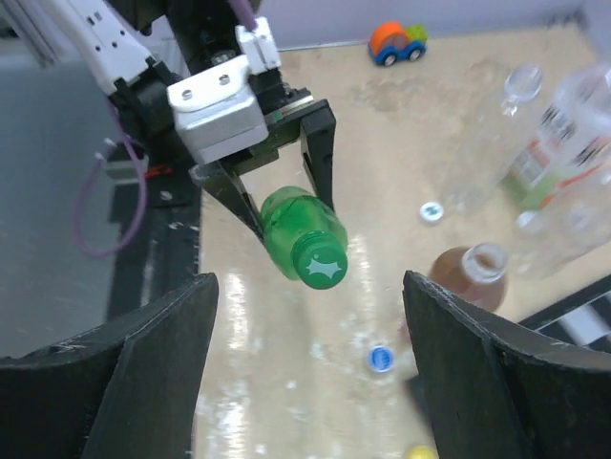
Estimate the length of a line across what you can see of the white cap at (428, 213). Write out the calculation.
Real size: about 3.2 cm
Edge pixels: (419, 213), (443, 213)
Size in the image = 443 - 419 = 24 px
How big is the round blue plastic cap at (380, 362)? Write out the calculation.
Real size: about 2.7 cm
Edge pixels: (380, 346), (380, 372)
Size in the image = 372 - 346 = 26 px
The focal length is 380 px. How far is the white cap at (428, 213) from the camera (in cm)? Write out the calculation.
Depth = focal length * real size / size in the image = 380 * 3.2 / 24 = 50.7 cm
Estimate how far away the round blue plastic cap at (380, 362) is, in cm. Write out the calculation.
Depth = focal length * real size / size in the image = 380 * 2.7 / 26 = 39.5 cm
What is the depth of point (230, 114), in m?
0.18
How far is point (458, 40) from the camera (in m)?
0.70
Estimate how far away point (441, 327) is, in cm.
10.5
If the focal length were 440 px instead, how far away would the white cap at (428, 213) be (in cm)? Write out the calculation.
Depth = focal length * real size / size in the image = 440 * 3.2 / 24 = 58.7 cm
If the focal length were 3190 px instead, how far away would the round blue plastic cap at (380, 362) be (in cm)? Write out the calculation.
Depth = focal length * real size / size in the image = 3190 * 2.7 / 26 = 331.3 cm
